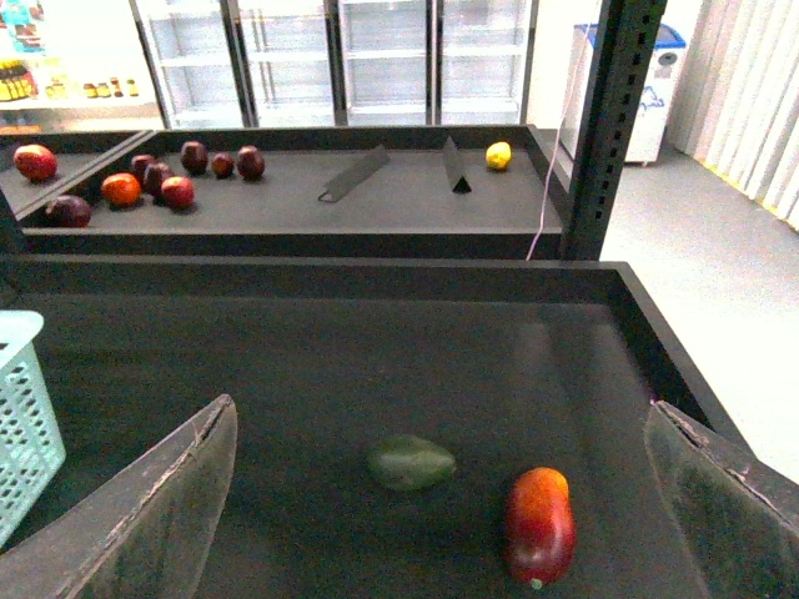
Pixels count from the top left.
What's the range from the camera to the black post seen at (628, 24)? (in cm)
About 63.7 cm

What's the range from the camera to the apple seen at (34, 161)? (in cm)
About 139.9 cm

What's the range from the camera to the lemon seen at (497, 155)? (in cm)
About 138.0 cm

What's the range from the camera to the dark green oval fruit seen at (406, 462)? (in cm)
About 52.5 cm

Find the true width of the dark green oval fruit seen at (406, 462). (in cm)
About 5.6 cm

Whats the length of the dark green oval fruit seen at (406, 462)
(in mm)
About 93 mm

